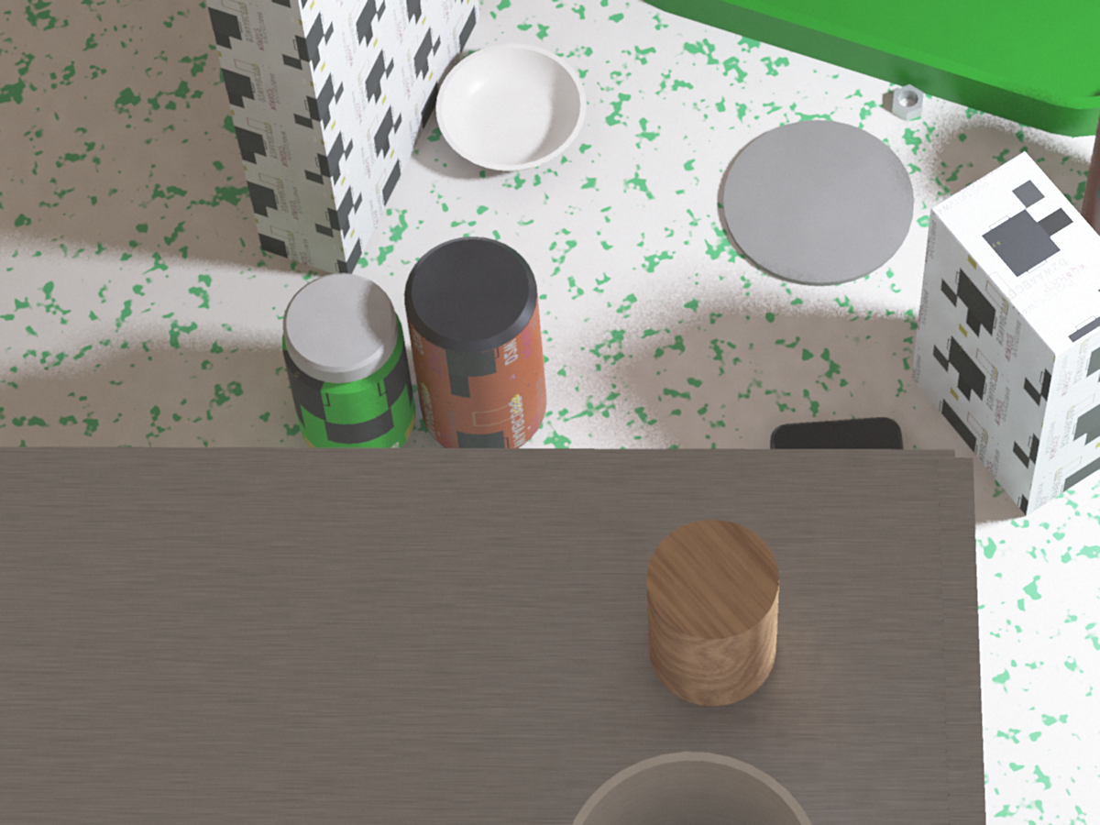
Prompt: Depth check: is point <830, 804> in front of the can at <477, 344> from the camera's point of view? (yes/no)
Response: yes

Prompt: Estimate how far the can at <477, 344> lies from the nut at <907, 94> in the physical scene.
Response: approximately 0.33 m

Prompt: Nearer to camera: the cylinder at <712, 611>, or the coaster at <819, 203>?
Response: the cylinder

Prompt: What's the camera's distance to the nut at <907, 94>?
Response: approximately 1.89 m

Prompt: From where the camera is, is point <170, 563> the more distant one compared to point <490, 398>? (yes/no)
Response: no

